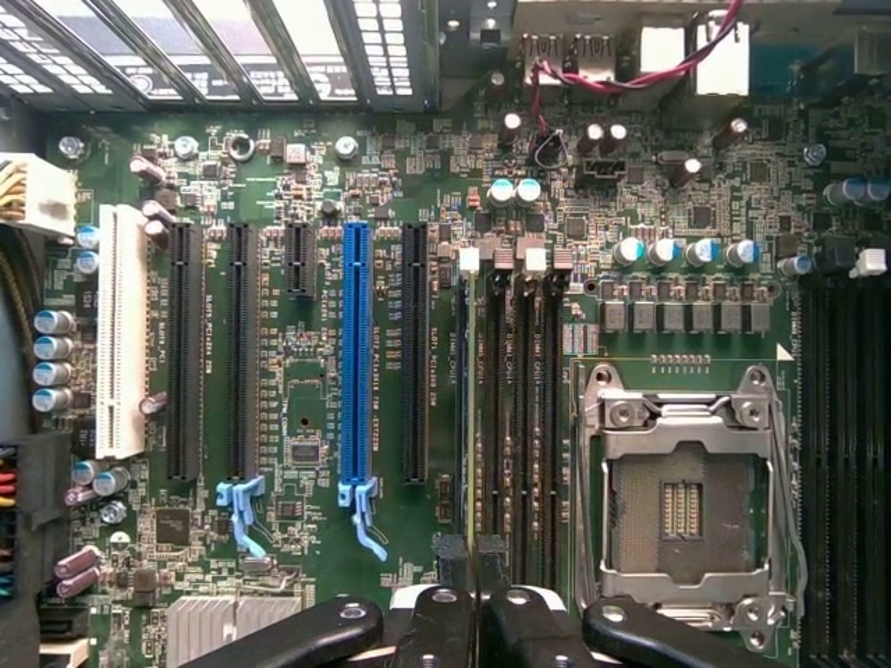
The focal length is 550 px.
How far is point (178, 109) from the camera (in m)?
0.20
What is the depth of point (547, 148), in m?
0.18
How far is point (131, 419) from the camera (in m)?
0.19
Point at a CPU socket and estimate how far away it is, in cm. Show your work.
Location: (689, 487)
Edges: (603, 506), (786, 508)
Size in the image = √((786 − 603)² + (508 − 506)²) = 183 px
True size ≈ 6.6 cm
Distance = focal length × true size / size in the image = 550 × 6.6 / 183 = 19.8 cm
